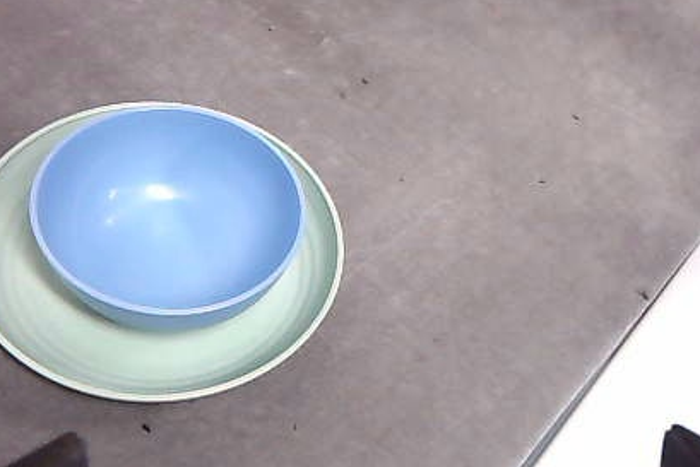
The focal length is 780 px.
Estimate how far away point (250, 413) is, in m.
0.409
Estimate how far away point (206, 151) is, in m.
0.459
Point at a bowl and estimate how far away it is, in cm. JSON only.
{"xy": [163, 212], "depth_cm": 45.6}
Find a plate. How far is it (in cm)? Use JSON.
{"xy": [41, 317], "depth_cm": 40.6}
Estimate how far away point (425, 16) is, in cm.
63.4
